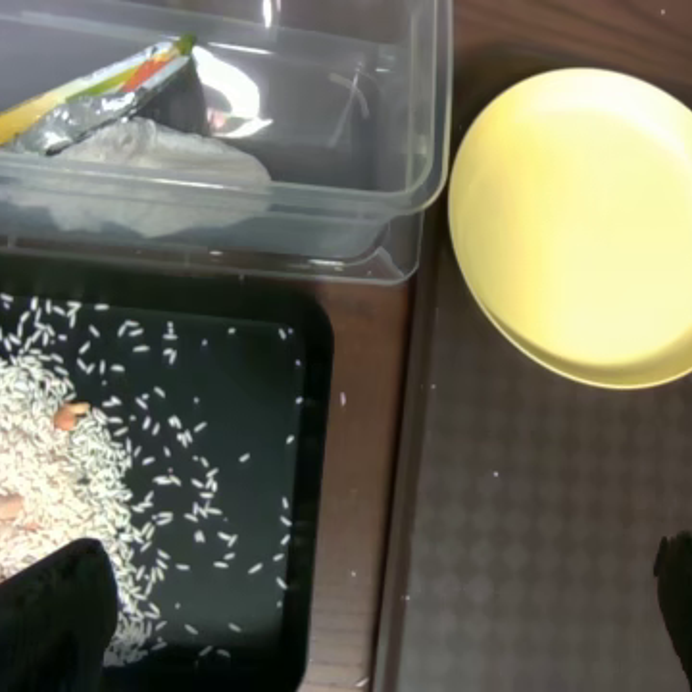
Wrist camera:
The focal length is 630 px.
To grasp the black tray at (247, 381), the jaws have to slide left.
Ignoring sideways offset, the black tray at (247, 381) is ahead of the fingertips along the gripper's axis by 0.203m.
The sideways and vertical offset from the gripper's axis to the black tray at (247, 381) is 0.067m to the left and 0.081m down.
